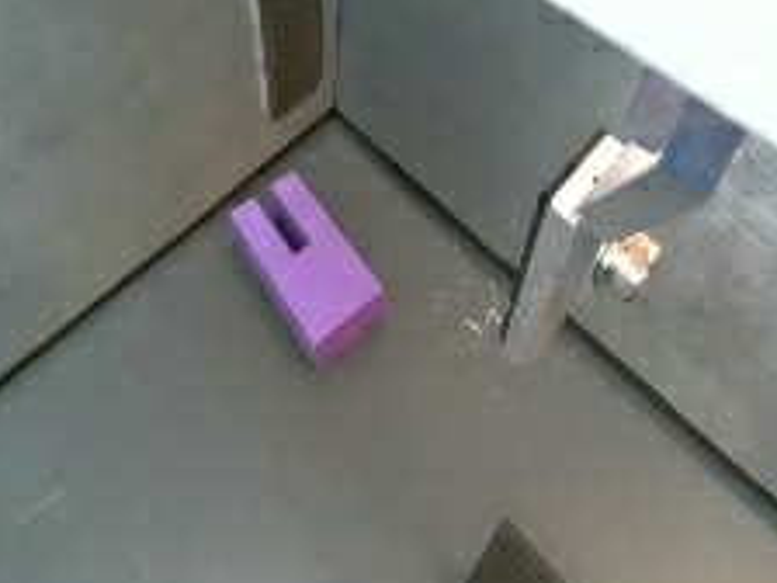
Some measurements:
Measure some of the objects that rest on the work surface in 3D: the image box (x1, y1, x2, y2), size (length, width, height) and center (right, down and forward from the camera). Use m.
- purple block: [229, 174, 385, 368]; [0.101, 0.054, 0.020]; [-0.054, -0.008, 0.349] m

